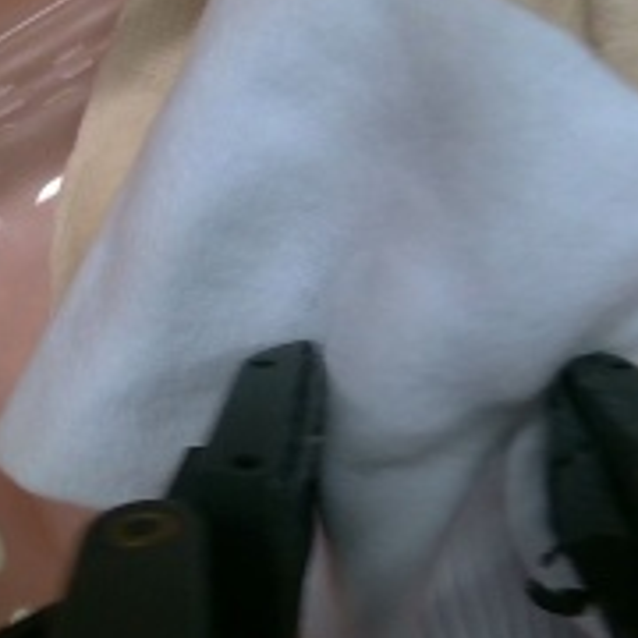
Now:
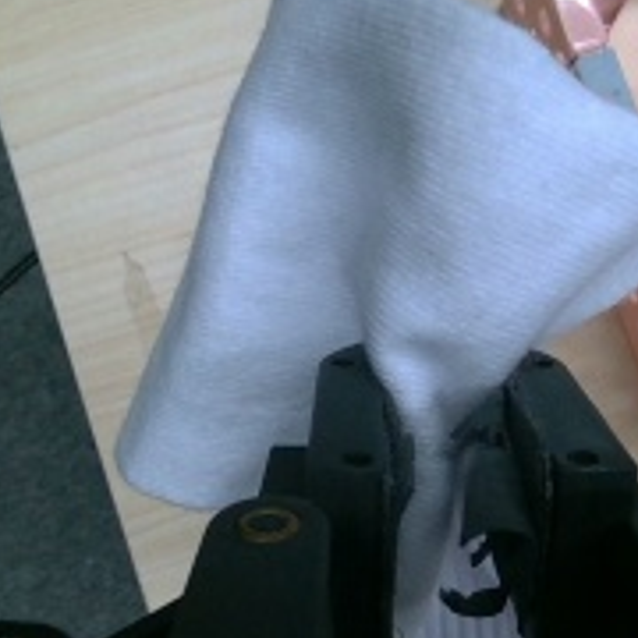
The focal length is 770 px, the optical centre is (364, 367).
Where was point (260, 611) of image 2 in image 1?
on the gripper
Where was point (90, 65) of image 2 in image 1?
out of view
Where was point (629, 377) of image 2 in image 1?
out of view
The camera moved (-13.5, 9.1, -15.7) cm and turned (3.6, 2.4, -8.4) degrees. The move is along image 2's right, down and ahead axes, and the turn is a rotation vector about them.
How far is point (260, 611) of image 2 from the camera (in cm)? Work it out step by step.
In image 1: it moves with the camera, so can't triangulate
Estimated depth ≈ 6.1 cm
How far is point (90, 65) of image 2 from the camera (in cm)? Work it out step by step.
In image 1: out of view, so can't triangulate
Estimated depth ≈ 28.2 cm
